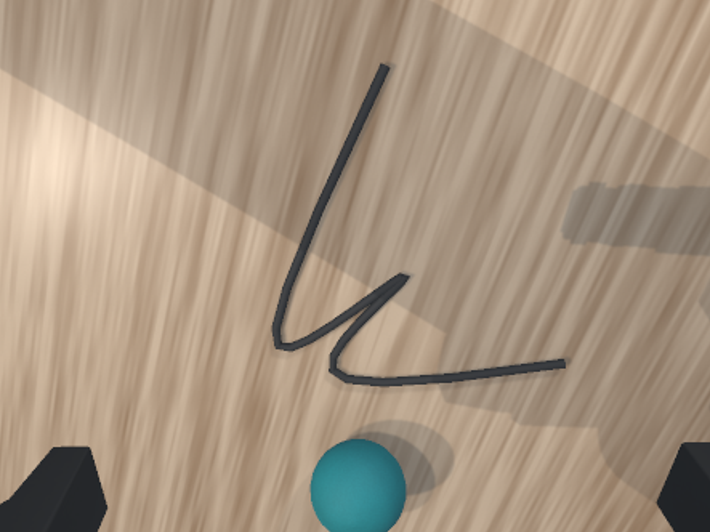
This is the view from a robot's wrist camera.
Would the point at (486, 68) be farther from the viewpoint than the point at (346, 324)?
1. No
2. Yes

1

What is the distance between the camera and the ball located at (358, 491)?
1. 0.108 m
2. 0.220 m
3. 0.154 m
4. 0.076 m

2

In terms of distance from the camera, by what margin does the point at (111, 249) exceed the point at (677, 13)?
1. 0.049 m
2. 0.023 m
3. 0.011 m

1

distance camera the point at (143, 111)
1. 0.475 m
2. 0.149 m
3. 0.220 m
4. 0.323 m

3

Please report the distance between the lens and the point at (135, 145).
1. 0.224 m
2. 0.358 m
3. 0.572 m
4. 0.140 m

1

